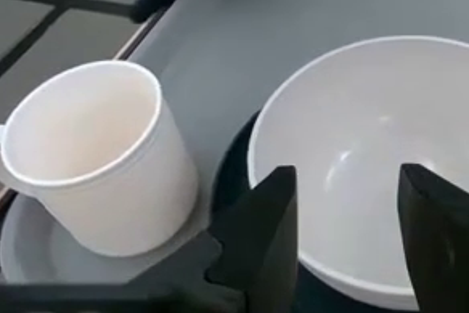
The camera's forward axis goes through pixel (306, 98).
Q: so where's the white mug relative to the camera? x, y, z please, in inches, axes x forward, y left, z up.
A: (12.2, 5.2, -1.2)
